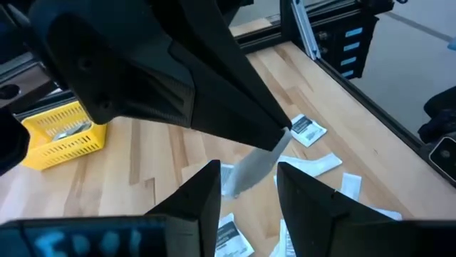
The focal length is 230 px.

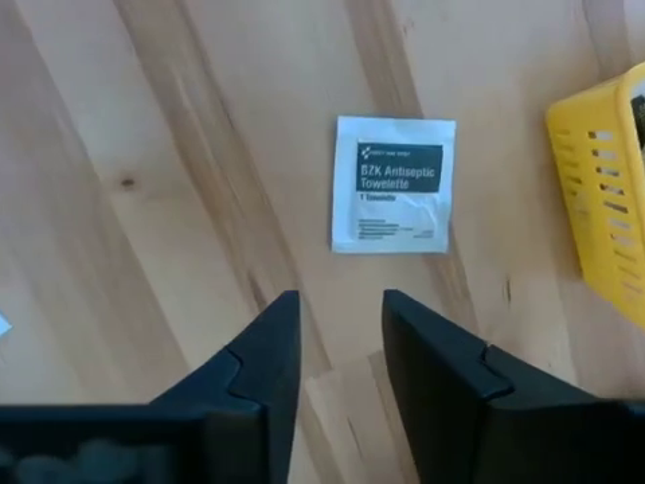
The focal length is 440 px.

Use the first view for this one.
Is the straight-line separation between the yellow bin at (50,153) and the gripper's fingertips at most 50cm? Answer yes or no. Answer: yes
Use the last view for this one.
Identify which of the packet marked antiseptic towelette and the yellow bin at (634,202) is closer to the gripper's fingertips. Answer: the packet marked antiseptic towelette
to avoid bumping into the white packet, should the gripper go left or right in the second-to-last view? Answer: left
